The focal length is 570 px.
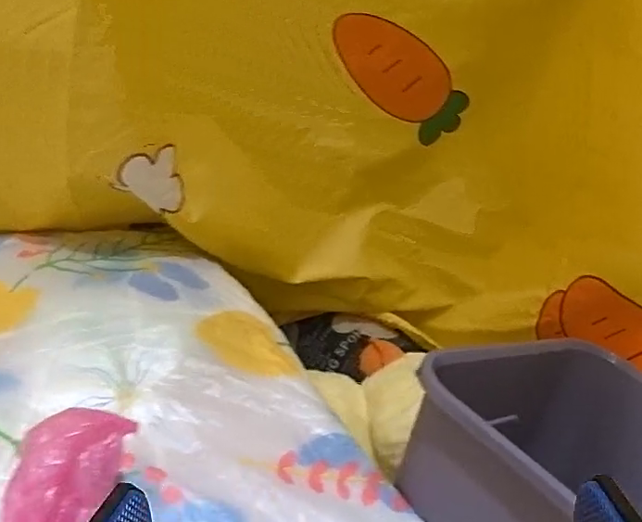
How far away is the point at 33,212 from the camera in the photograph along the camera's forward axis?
1.301 feet

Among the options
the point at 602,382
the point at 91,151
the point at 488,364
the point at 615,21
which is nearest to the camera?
the point at 488,364

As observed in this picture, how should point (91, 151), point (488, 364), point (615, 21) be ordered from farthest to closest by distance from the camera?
point (615, 21), point (91, 151), point (488, 364)

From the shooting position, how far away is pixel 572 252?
52.0 centimetres

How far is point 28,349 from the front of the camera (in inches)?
12.54

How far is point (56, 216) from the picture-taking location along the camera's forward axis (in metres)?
0.404

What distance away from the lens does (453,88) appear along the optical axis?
52.9 cm

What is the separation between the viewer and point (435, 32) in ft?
1.613

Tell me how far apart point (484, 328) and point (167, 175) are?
0.377 metres

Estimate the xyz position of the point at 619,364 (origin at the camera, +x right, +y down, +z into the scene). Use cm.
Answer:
(23.5, 7.7, 39.5)

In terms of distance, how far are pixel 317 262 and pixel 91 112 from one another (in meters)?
0.277

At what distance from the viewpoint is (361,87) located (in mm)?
506

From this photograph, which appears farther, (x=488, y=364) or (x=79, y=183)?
(x=79, y=183)

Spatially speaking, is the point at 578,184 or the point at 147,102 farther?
the point at 578,184

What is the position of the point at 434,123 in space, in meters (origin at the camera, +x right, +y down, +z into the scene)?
(0.110, -0.139, 0.545)

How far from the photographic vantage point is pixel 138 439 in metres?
0.281

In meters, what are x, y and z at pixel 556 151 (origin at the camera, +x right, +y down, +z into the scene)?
(0.239, -0.119, 0.541)

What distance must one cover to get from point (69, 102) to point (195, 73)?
10.2cm

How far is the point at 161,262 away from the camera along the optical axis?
0.434 m

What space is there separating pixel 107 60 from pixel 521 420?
38.7cm

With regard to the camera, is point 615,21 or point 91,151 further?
point 615,21

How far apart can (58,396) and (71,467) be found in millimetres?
141

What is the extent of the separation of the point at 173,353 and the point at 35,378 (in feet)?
0.293
